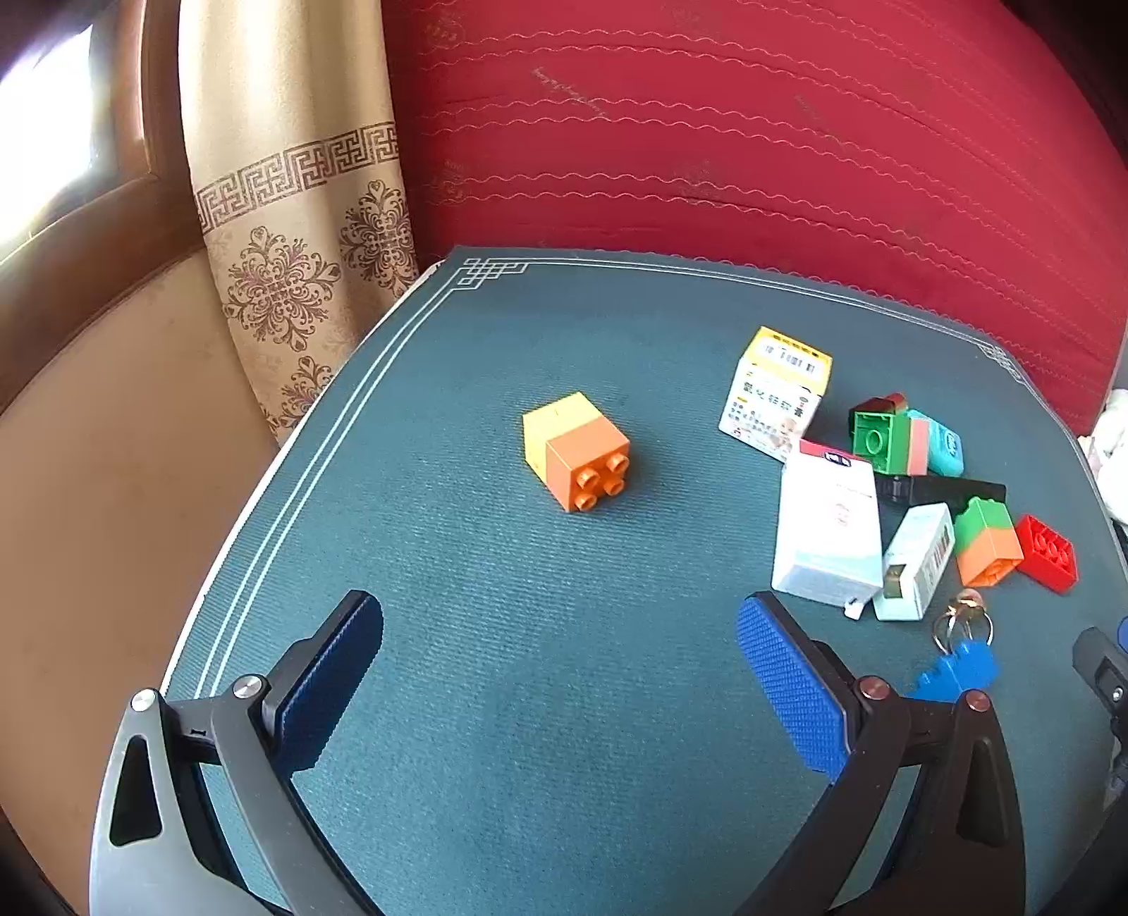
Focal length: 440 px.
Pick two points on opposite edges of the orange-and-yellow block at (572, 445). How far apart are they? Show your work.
Physical span: about 5.2 cm
Edges: (541, 407), (614, 495)
Span in pixels = sqrt((614 - 541)^2 + (495 - 407)^2) = 114 px
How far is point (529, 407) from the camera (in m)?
0.25
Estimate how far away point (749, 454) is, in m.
0.22
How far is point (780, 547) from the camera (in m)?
0.17
